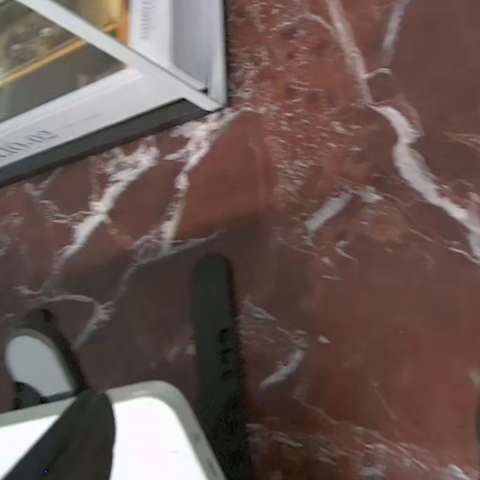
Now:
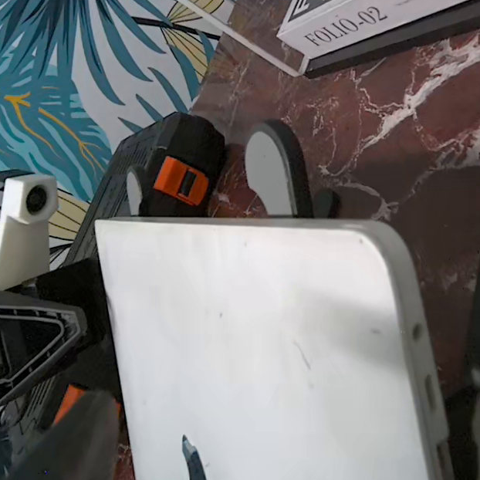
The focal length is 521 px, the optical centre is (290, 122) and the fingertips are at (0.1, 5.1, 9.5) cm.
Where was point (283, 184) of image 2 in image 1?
[54, 369]
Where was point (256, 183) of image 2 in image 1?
[25, 379]
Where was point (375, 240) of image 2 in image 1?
[161, 398]
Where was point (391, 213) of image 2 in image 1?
[108, 313]
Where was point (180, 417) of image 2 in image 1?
out of view
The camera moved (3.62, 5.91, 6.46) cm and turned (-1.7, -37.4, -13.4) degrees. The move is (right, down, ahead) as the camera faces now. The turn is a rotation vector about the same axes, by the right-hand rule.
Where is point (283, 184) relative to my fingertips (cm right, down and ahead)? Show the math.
In image 1: (54, 369)
Lens distortion: small, but non-square pixels can throw off triangulation
Depth ≈ 16.5 cm
Right of the camera ≈ -0.2 cm
Down from the camera ≈ 1.8 cm
From the fingertips = (right, down, depth) - fingertips = (-0.2, 1.8, 16.5) - (0.1, 5.1, 9.5) = (-0.3, -3.3, 7.0) cm
If I closed now, would that point be between the fingertips? no
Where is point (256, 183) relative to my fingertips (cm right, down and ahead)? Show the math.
In image 1: (25, 379)
Lens distortion: small, but non-square pixels can throw off triangulation
Depth ≈ 17.9 cm
Right of the camera ≈ -1.2 cm
Down from the camera ≈ 1.9 cm
From the fingertips = (right, down, depth) - fingertips = (-1.2, 1.9, 17.9) - (0.1, 5.1, 9.5) = (-1.3, -3.2, 8.4) cm
If I closed now, would that point be between the fingertips? no
